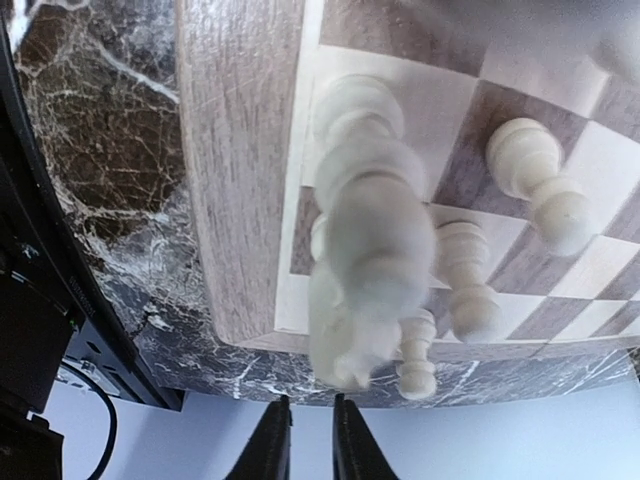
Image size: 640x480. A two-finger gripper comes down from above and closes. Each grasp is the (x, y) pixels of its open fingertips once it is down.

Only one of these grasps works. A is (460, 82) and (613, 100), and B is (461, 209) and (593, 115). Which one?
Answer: B

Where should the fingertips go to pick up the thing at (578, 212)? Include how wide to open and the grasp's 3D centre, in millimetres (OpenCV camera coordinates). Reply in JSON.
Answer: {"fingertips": [[454, 148], [584, 176]], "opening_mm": 34, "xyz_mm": [43, -15, 57]}

